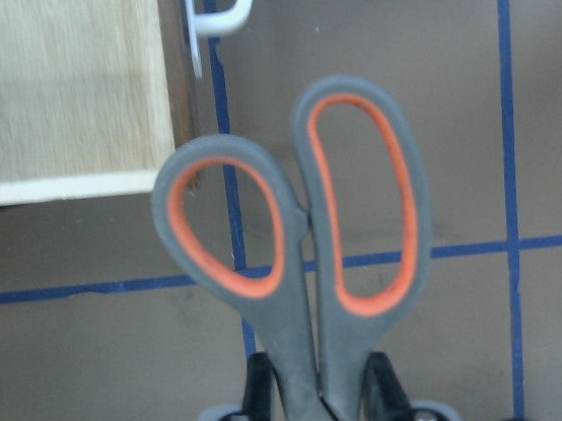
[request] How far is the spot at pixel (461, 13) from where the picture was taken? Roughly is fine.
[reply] About 38 centimeters.
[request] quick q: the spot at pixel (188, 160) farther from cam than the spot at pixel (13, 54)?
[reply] No.
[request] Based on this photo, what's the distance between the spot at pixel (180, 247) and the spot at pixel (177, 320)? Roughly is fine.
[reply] About 29 centimeters.
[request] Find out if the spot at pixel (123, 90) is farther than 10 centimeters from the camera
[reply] Yes.
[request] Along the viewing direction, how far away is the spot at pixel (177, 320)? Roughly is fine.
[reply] About 41 centimeters.
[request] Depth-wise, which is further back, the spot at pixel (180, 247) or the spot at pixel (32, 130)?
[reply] The spot at pixel (32, 130).
